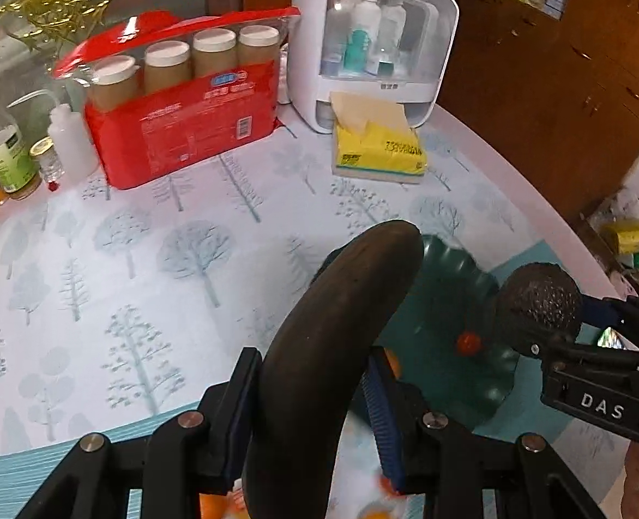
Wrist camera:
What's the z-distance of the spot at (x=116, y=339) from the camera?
29.5 centimeters
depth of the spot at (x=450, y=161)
54.4 centimeters
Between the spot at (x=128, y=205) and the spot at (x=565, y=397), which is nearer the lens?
the spot at (x=565, y=397)
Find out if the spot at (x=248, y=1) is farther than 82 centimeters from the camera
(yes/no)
no
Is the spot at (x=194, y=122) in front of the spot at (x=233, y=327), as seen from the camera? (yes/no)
no
